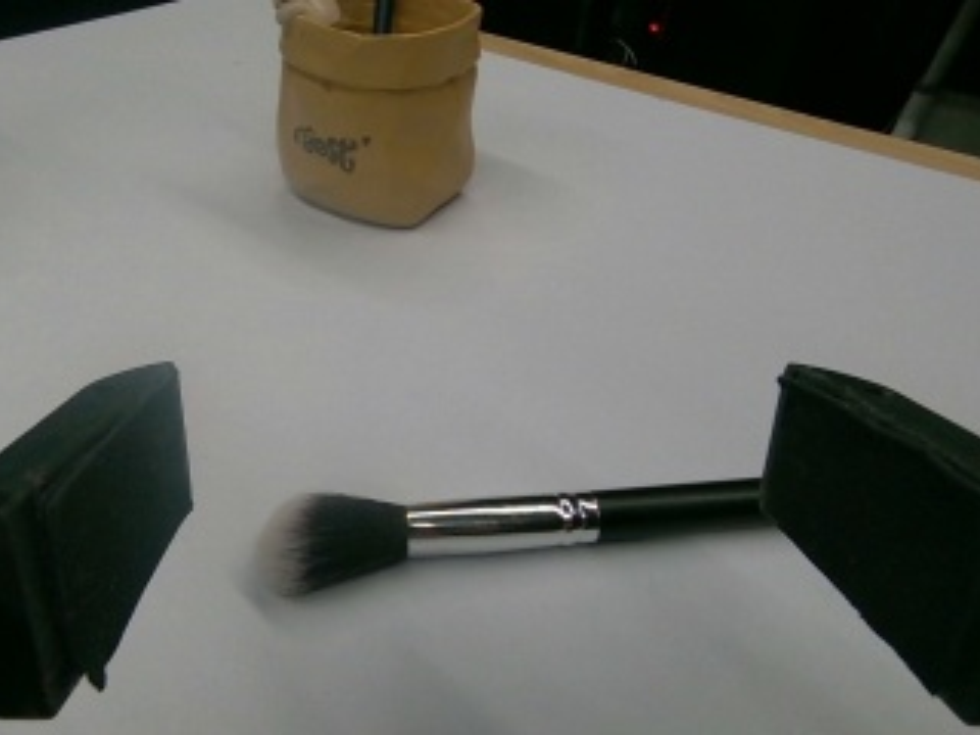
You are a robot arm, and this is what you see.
The distance from the camera to the ferrule at (503, 525) is 15.4 cm.
The real-world width of the ferrule at (503, 525) is close to 1.1 cm.
The actual length of the ferrule at (503, 525) is close to 4.5 cm.
